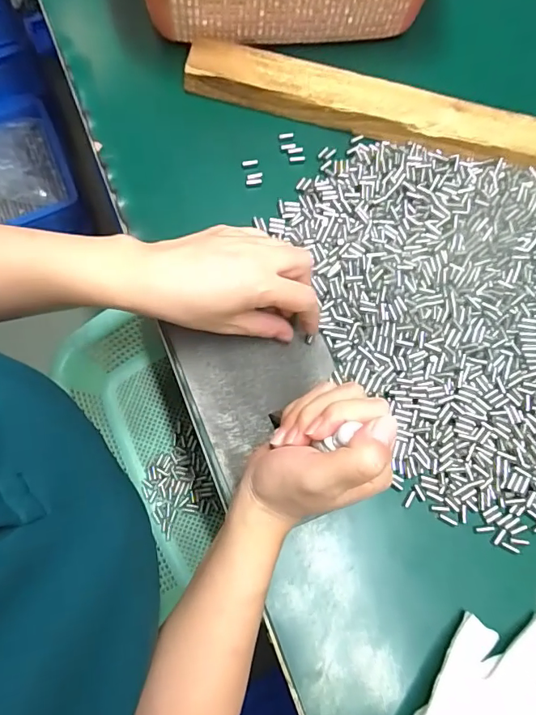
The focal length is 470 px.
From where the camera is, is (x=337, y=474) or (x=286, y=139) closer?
(x=337, y=474)

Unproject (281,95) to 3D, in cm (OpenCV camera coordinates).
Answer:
(1.0, -21.9, 44.1)

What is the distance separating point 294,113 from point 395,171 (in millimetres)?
105

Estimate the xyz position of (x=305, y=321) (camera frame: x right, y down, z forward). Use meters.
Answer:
(0.026, -0.021, 0.344)

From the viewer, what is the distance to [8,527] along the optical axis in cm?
19.1

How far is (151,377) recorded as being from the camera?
494mm

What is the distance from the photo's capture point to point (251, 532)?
10.45 inches

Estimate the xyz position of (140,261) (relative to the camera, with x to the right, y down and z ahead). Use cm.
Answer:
(-8.4, -5.8, 31.4)

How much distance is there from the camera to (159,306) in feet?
1.026

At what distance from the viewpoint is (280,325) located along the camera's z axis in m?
0.355

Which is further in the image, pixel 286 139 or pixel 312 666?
pixel 286 139

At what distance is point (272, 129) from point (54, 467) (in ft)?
1.177

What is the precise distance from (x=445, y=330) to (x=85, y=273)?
263 mm

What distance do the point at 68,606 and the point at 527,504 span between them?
1.020 ft

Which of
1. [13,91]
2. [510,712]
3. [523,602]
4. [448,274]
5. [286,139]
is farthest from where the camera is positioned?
[13,91]

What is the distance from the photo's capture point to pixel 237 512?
0.889 feet

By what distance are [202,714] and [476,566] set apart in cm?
20.8

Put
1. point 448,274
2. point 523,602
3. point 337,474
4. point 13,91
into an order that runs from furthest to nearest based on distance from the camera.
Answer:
point 13,91 > point 448,274 > point 523,602 > point 337,474

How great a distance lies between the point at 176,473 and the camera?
462 millimetres

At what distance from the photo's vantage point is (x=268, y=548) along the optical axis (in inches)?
10.44

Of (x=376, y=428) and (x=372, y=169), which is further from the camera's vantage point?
(x=372, y=169)

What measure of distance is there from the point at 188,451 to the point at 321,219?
9.99 inches

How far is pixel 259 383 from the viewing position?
1.183 ft
